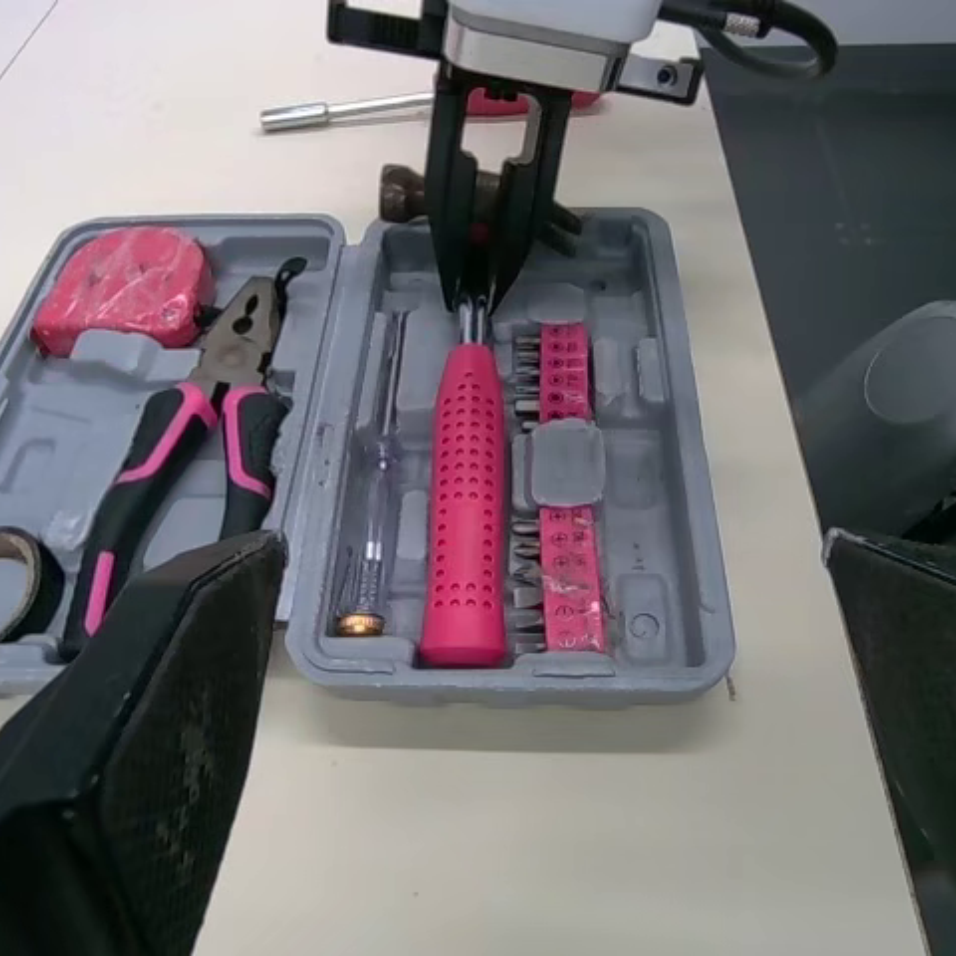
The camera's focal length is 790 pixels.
Does a 5 cm opening suffice to grasp the pink-handled screwdriver across its width? Return a boolean.
true
